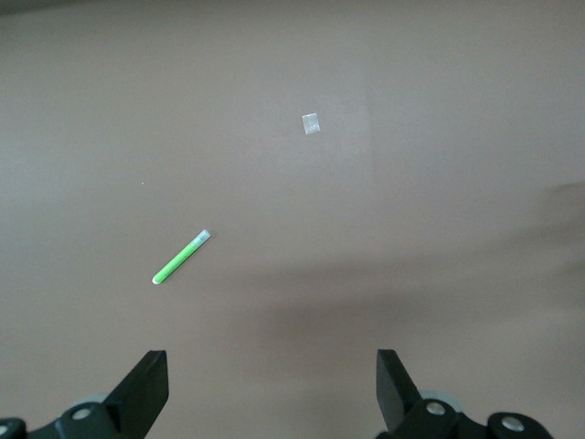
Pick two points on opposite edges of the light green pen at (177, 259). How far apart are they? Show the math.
Physical size ≈ 13.5 cm
Edge pixels: (153, 283), (208, 232)
Apparent size = √((208 − 153)² + (283 − 232)²) = 75 px
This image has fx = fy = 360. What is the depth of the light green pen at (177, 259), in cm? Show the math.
Depth = focal length × physical size / apparent size = 360 × 13.5 / 75 = 64.8 cm
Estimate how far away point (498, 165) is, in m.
0.549
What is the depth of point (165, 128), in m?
0.595
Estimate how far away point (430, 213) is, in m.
0.567
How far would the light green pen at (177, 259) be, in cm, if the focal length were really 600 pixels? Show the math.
Depth = focal length × physical size / apparent size = 600 × 13.5 / 75 = 108.0 cm
